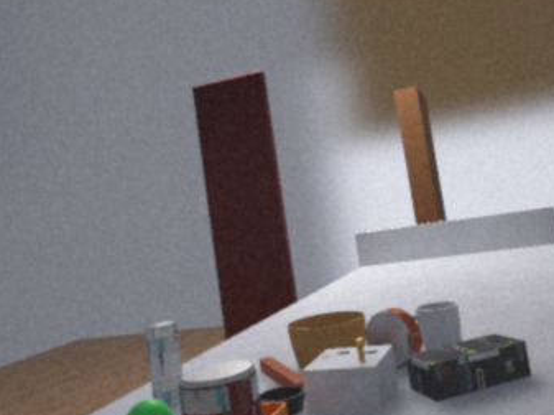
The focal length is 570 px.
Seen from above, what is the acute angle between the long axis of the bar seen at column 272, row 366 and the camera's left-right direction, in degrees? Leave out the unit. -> 73
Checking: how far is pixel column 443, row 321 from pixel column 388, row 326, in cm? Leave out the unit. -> 11.8
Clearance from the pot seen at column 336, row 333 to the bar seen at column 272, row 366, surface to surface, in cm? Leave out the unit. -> 3.0
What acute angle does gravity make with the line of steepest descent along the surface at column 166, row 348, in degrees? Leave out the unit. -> 0
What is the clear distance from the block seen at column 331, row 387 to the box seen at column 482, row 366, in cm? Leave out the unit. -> 2.0
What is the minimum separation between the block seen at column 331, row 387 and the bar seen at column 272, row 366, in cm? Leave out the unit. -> 1.9
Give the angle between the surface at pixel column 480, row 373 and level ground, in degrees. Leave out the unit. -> 90
